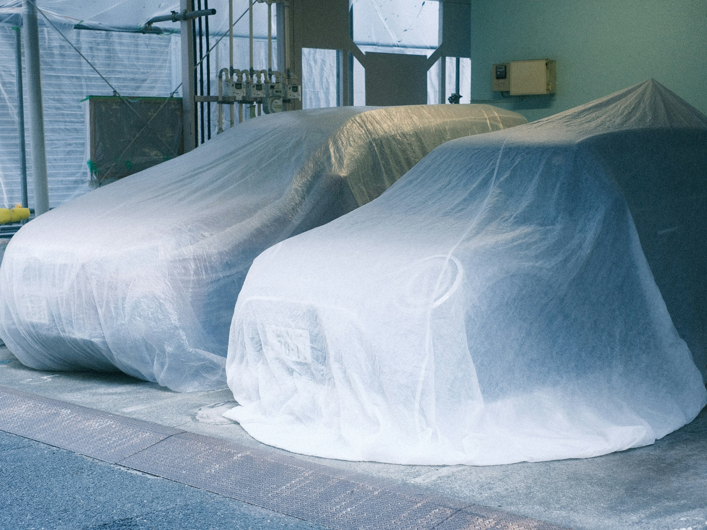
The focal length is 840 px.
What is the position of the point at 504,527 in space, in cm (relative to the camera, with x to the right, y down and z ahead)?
(49, 86, 276)

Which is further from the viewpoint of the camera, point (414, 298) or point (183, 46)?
point (183, 46)

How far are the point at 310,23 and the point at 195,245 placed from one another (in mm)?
6483

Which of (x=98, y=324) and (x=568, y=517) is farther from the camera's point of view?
(x=98, y=324)

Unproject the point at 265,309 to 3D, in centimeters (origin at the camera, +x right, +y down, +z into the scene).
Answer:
(-40, 20, 385)

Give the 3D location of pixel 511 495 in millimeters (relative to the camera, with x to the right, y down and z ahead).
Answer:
(577, 842, 3083)

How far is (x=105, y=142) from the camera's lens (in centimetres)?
725

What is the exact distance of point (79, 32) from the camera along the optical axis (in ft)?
30.7

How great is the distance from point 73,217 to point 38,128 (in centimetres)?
310

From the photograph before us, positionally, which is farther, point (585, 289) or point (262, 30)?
point (262, 30)

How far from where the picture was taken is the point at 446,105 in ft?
20.9

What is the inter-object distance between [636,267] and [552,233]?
18.0 inches

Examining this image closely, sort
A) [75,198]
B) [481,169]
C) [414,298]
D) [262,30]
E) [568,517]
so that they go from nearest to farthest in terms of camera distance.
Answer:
[568,517] → [414,298] → [481,169] → [75,198] → [262,30]

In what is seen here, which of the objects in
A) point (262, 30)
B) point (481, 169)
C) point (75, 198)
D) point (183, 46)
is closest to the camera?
point (481, 169)

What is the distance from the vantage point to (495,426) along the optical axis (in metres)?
3.40

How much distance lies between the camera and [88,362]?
197 inches

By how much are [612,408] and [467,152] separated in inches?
61.9

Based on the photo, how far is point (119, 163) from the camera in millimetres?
7349

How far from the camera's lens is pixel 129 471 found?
349cm

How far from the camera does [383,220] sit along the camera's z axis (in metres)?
4.18

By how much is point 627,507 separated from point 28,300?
3.56 m

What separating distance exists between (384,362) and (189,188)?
96.9 inches

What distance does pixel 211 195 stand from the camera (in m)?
5.25
